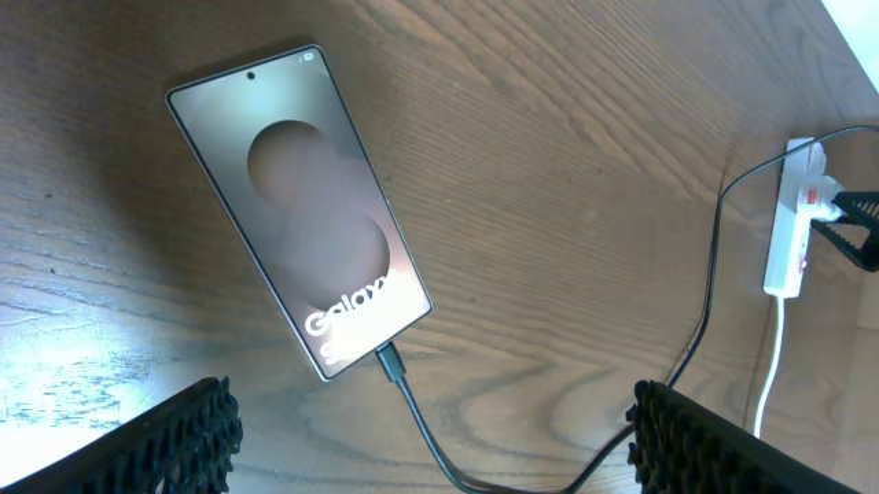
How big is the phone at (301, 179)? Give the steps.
Actual span: about 16.1 cm
Endpoints: (239, 68), (390, 338)
Apparent span = sqrt((390 - 239)^2 + (338 - 68)^2) = 309 px
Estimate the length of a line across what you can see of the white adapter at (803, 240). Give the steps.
Actual span: about 20.3 cm
Endpoints: (794, 297), (819, 144)
Apparent span = sqrt((819 - 794)^2 + (297 - 144)^2) = 155 px
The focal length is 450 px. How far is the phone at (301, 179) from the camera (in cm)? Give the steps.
Distance = focal length * actual span / apparent span = 450 * 16.1 / 309 = 23.4 cm
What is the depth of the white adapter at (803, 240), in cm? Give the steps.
Distance = focal length * actual span / apparent span = 450 * 20.3 / 155 = 58.9 cm
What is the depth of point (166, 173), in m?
0.202
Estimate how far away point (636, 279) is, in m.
0.415
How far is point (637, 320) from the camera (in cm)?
42.2
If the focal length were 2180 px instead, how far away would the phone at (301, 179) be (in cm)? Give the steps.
Distance = focal length * actual span / apparent span = 2180 * 16.1 / 309 = 113.6 cm
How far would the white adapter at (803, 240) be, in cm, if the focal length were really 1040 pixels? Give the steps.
Distance = focal length * actual span / apparent span = 1040 * 20.3 / 155 = 136.2 cm
